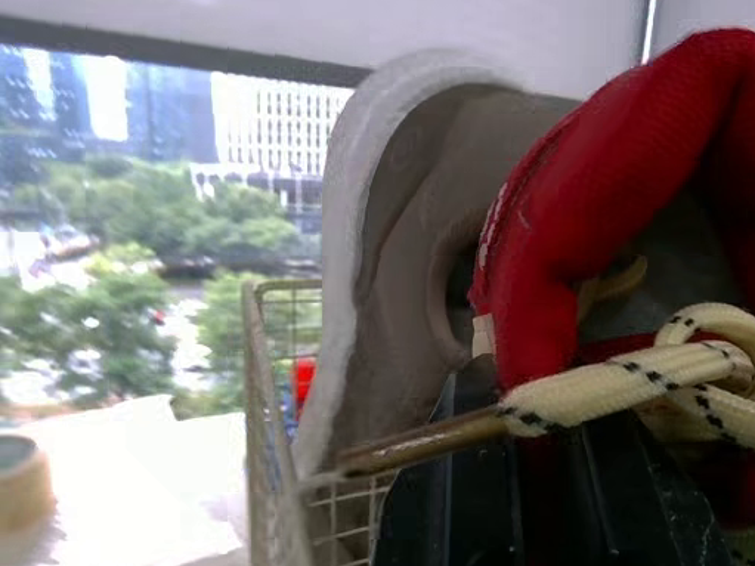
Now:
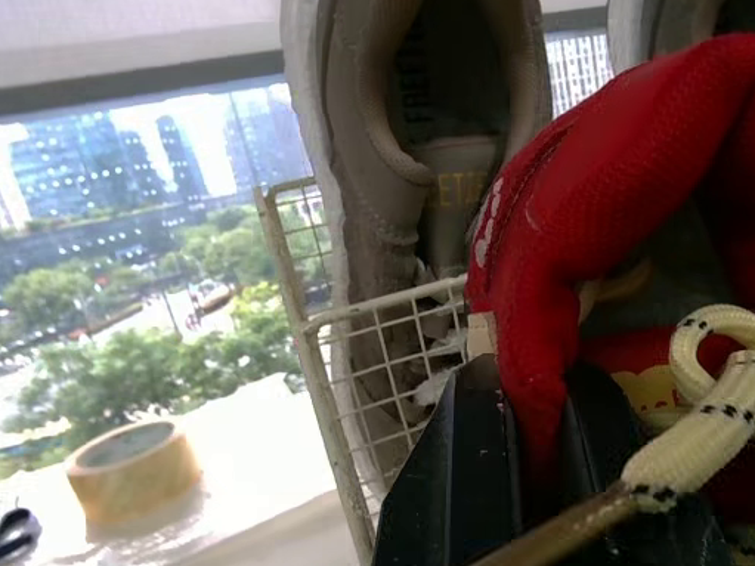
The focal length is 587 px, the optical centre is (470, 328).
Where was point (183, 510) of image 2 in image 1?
[29, 551]
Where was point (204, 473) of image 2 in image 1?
[59, 503]
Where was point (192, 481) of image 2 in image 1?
[44, 512]
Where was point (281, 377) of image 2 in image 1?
[166, 400]
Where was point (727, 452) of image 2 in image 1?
on the gripper
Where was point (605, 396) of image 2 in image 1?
on the gripper
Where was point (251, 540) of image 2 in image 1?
out of view
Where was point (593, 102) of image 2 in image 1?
on the gripper
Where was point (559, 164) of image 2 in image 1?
on the gripper
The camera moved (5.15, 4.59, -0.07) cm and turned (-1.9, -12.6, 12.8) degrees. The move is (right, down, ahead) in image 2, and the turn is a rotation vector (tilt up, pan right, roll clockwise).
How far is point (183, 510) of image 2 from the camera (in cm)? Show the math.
Same point in image 1: (29, 551)
Lens distortion: too large to triangulate
Depth ~ 41.9 cm
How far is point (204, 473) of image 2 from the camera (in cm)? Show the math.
Same point in image 1: (59, 503)
Lens distortion: too large to triangulate
Depth ~ 46.8 cm
